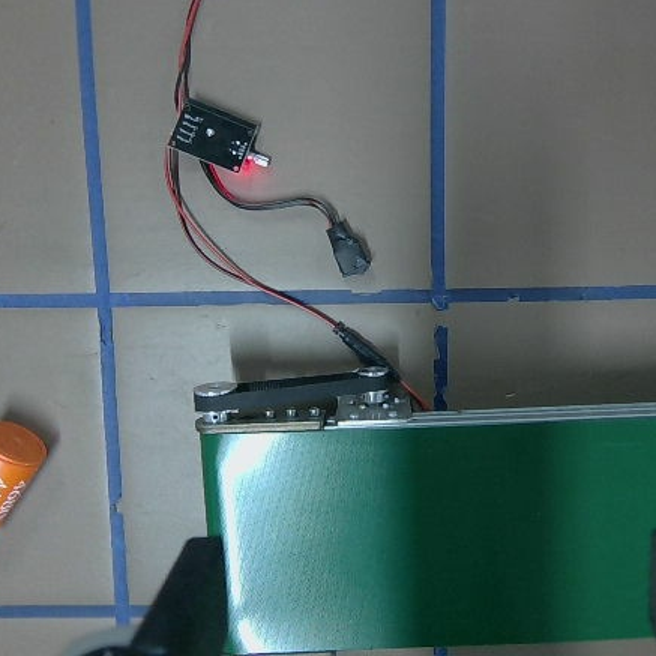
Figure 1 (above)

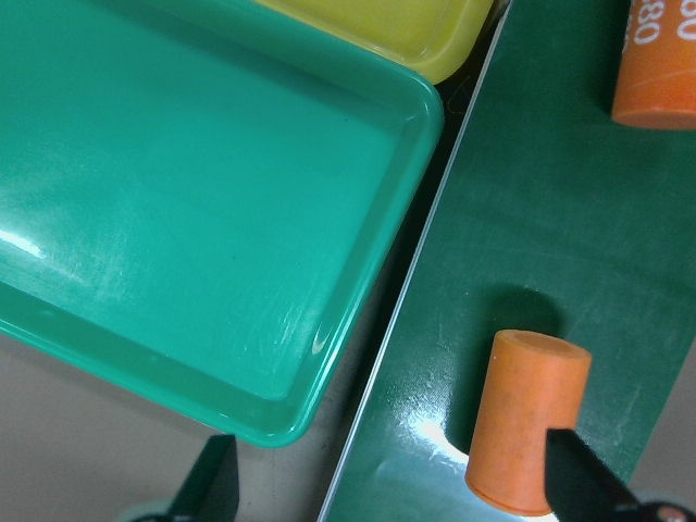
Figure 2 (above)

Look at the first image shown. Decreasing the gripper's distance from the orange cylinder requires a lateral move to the left.
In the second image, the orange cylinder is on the right.
